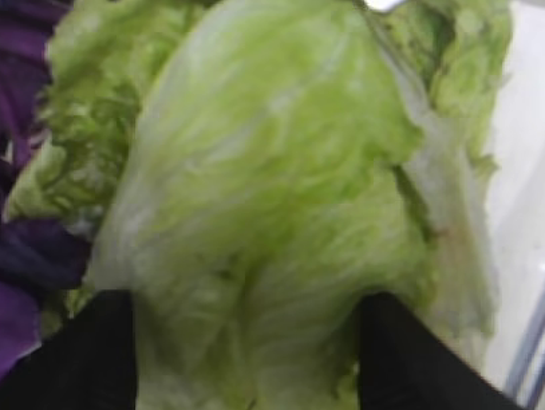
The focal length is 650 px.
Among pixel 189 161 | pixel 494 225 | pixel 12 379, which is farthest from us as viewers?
pixel 494 225

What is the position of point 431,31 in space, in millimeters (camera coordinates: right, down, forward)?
(31, -33, 125)

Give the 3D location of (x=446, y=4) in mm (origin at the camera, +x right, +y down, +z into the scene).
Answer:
(31, -36, 117)

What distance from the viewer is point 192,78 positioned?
0.349 feet

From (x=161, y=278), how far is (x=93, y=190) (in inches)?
0.92

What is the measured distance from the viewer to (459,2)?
11.6 centimetres

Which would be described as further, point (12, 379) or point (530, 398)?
point (530, 398)

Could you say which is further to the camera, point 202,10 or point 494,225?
point 494,225

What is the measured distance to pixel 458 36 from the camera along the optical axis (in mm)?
119

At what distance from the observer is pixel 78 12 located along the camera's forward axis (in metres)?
0.110

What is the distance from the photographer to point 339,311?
0.382 feet

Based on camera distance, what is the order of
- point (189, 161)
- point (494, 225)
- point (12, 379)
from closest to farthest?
point (12, 379), point (189, 161), point (494, 225)

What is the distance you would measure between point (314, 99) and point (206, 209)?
25mm

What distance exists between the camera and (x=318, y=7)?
105 mm

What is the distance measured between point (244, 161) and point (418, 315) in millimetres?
42

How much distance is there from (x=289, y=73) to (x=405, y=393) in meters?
0.051

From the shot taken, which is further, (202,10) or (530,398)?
(530,398)

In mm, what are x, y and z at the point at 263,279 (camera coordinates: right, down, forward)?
(-2, 13, 114)

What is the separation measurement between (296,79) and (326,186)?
0.72 inches

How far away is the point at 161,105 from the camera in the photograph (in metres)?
0.110

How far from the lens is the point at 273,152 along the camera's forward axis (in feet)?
0.345

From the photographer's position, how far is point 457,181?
11.7cm

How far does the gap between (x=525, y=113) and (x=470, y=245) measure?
41 millimetres
